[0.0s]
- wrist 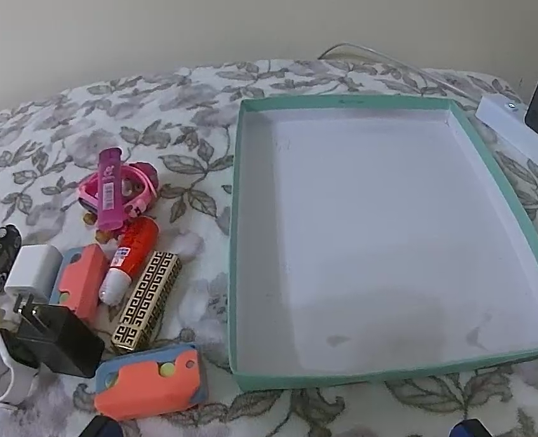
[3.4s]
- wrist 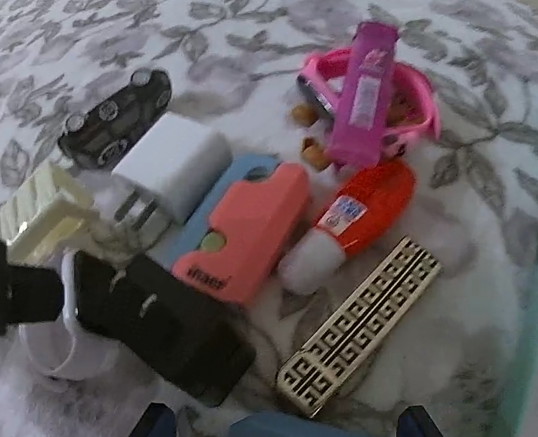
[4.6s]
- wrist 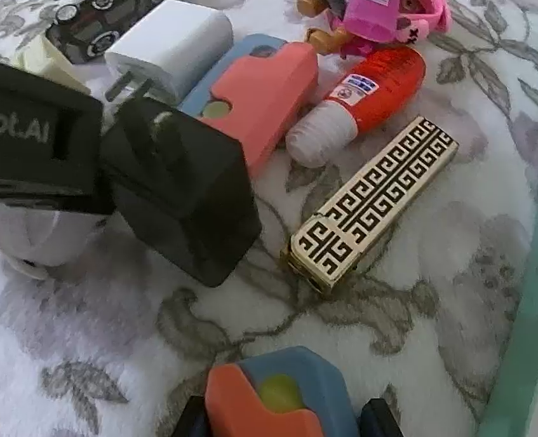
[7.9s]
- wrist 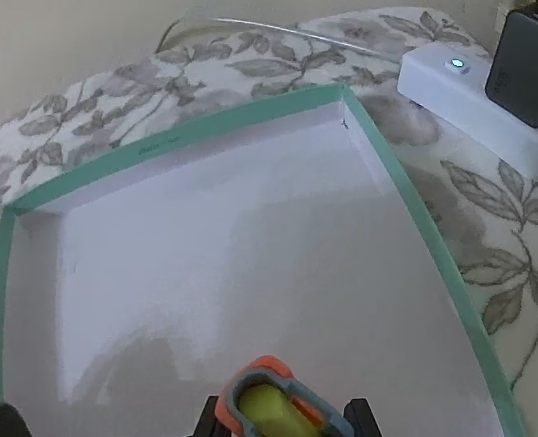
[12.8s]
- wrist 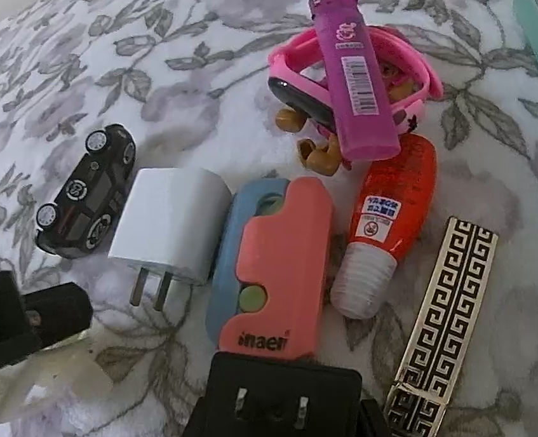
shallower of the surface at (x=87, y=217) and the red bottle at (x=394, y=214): The red bottle at (x=394, y=214).
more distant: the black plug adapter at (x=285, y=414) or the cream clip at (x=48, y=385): The cream clip.
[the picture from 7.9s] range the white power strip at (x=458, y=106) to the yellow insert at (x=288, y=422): 221 millimetres.
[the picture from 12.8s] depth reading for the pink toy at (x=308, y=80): 142 millimetres.
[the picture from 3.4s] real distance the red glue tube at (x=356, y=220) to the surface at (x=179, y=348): 87 millimetres.
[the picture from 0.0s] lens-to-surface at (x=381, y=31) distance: 526 millimetres.
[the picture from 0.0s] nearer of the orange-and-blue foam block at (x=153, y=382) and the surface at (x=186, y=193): The orange-and-blue foam block at (x=153, y=382).
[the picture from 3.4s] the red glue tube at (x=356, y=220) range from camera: 155 millimetres.
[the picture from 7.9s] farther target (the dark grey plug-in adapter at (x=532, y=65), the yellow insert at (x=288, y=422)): The dark grey plug-in adapter.
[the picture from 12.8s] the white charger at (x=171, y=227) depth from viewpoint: 149 millimetres.
